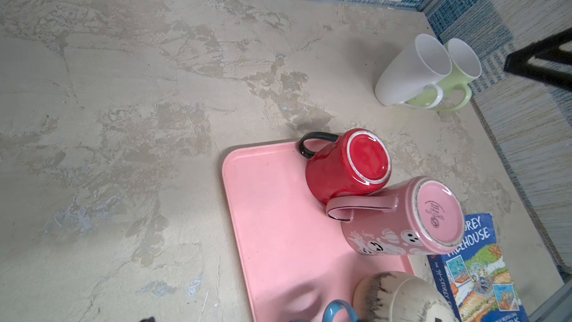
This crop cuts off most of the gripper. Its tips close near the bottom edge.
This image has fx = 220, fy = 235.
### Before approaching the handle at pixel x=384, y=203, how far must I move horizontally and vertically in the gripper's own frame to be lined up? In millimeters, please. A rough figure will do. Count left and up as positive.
-158, -45

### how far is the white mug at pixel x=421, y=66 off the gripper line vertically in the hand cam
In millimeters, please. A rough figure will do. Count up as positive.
+94

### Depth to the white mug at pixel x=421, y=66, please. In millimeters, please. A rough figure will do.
358

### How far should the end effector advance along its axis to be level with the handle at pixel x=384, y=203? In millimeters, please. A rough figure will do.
160

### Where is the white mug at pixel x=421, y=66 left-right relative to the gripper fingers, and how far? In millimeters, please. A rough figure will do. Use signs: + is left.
-281

